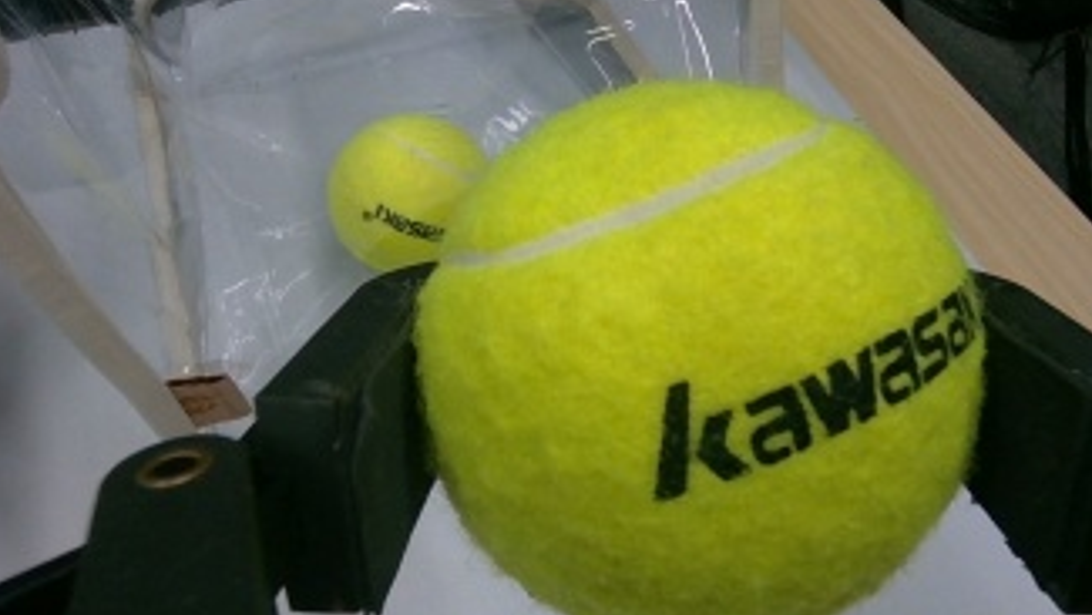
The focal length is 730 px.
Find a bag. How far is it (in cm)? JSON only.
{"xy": [166, 169], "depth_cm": 34.2}
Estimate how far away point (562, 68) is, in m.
0.404
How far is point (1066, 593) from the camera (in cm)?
7.4
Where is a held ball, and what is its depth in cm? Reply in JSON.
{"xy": [703, 371], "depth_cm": 6.7}
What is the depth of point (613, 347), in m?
0.067
